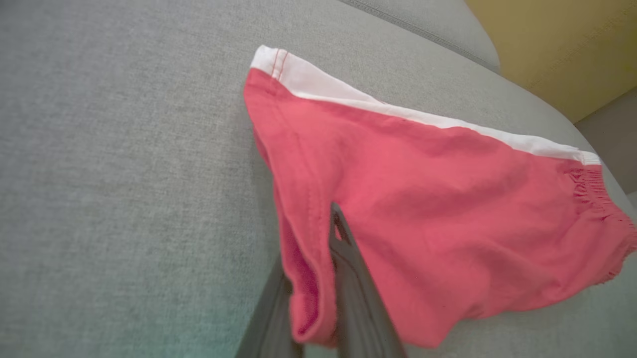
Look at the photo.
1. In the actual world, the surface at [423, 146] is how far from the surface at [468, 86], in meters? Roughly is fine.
0.18 m
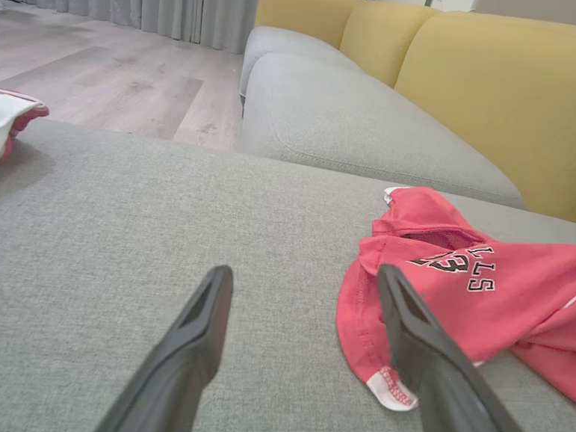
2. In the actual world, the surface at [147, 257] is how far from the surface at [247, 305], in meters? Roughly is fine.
0.07 m
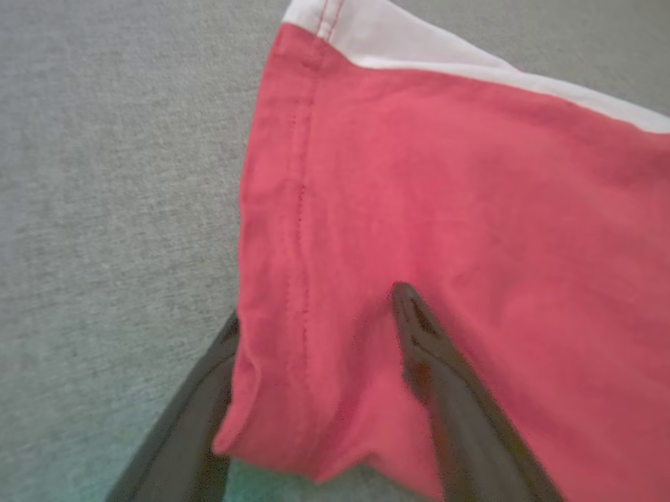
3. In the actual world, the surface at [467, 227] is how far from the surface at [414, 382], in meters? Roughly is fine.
0.05 m
